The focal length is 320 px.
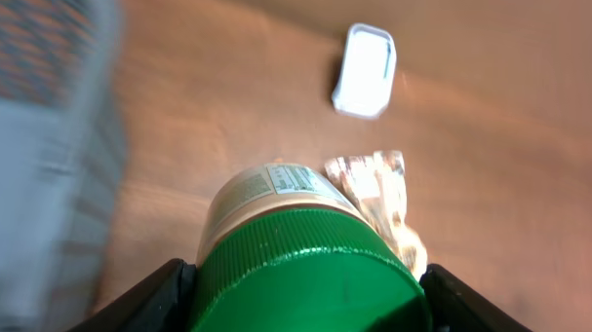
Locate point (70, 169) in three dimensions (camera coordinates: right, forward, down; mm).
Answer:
(-305, 432, 5)

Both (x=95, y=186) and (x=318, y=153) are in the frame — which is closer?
(x=95, y=186)

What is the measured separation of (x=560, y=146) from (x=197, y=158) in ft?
2.687

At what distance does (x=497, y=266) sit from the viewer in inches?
23.38

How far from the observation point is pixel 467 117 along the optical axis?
2.239 ft

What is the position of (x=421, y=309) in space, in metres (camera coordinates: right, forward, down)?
(0.033, 0.082, 0.038)

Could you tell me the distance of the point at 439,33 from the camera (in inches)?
22.59

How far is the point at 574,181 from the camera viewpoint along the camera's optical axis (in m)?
0.713

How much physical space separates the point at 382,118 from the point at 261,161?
0.260 metres

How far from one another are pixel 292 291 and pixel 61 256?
441 mm

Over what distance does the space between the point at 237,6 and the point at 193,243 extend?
448 millimetres

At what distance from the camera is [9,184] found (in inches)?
15.93

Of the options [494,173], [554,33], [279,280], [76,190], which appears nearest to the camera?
[279,280]

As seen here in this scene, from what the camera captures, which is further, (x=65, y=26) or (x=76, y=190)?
(x=65, y=26)

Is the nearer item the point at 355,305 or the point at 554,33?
the point at 355,305

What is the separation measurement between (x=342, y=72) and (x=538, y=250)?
54.1cm

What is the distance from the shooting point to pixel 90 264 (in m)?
0.407

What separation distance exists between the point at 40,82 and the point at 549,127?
3.266 feet

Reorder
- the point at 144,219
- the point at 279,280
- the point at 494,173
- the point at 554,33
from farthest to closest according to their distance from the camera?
the point at 494,173, the point at 554,33, the point at 144,219, the point at 279,280

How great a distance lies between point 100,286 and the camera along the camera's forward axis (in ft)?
1.395

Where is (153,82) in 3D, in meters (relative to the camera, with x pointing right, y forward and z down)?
(-0.234, 0.525, -0.138)

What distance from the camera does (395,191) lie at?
1.795 ft

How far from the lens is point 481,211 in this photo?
62.0 centimetres
